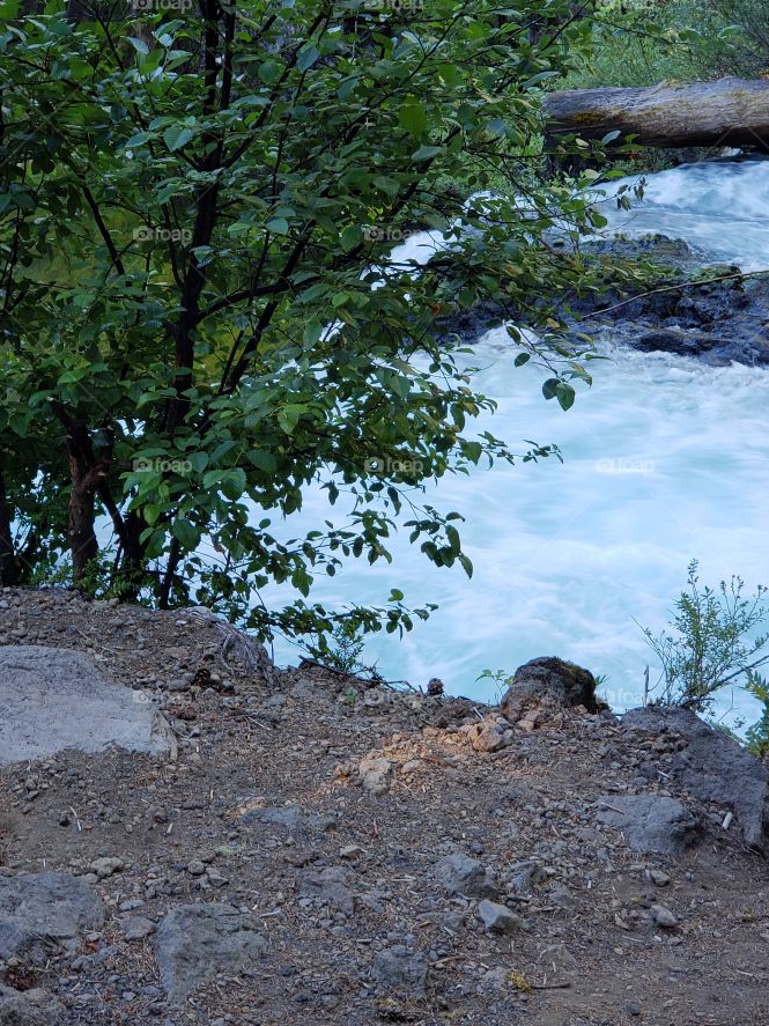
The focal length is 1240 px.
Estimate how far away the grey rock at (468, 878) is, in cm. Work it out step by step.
Opposite edges: (432, 874), (495, 883)
True size ≈ 14.6 cm
Size in the image = √((495 − 432)² + (883 − 874)²) = 64 px
Depth = focal length × true size / size in the image = 1240 × 14.6 / 64 = 282.9 cm
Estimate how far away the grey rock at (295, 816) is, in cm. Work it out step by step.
Opposite edges: (242, 817), (338, 817)
True size ≈ 23.8 cm
Size in the image = 338 − 242 = 96 px
Depth = focal length × true size / size in the image = 1240 × 23.8 / 96 = 307.4 cm
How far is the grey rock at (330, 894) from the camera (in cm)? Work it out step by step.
Opposite edges: (299, 892), (355, 892)
True size ≈ 12.6 cm
Size in the image = 355 − 299 = 56 px
Depth = focal length × true size / size in the image = 1240 × 12.6 / 56 = 279.0 cm
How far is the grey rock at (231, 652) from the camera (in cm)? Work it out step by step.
Opposite edges: (172, 615), (275, 678)
True size ≈ 39.0 cm
Size in the image = √((275 − 172)² + (678 − 615)²) = 121 px
Depth = focal length × true size / size in the image = 1240 × 39.0 / 121 = 399.7 cm
